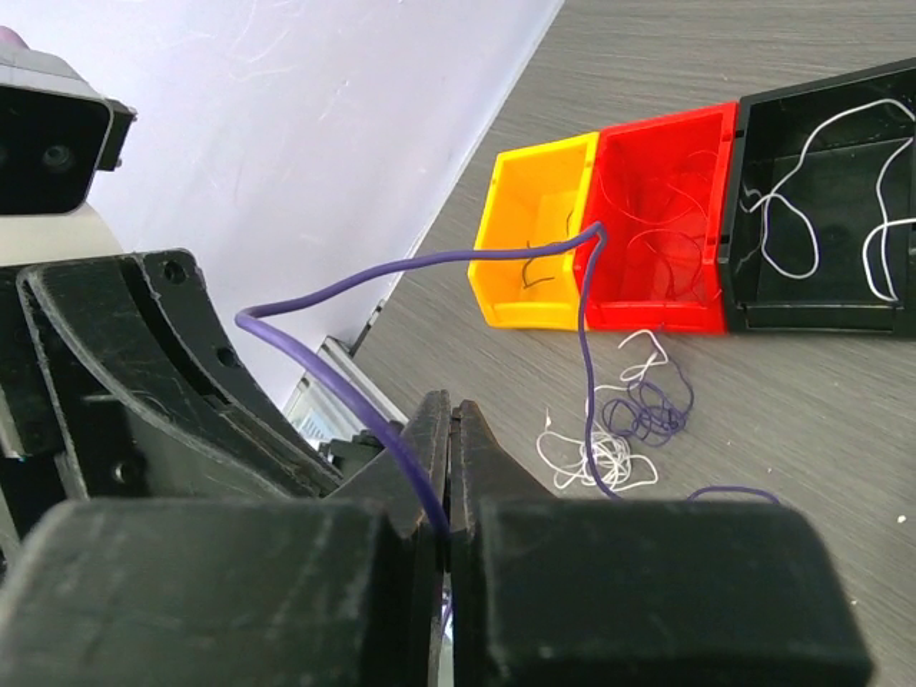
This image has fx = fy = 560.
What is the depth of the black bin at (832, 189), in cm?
40.6
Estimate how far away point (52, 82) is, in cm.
15.4
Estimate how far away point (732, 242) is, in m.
0.41
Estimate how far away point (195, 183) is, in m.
0.63
